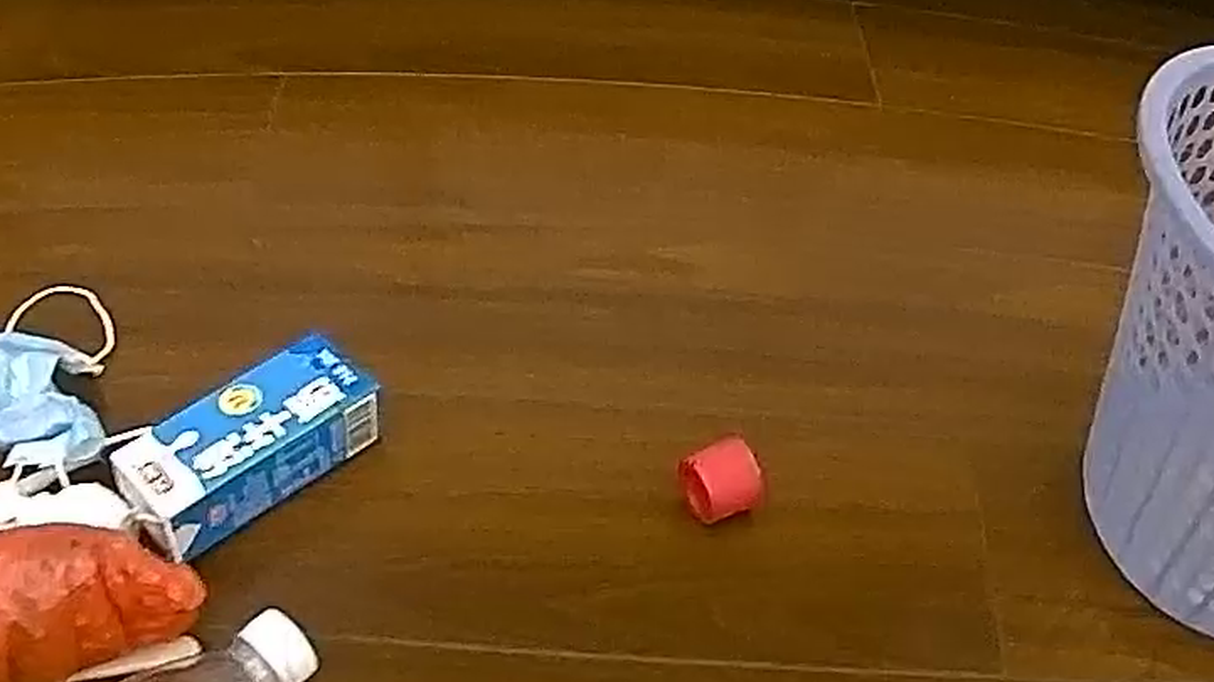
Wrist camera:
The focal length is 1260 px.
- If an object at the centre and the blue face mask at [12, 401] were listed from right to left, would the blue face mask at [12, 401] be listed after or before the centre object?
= after
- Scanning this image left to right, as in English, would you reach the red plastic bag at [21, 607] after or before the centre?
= before
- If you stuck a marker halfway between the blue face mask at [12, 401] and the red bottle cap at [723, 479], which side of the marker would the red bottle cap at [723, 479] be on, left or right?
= right
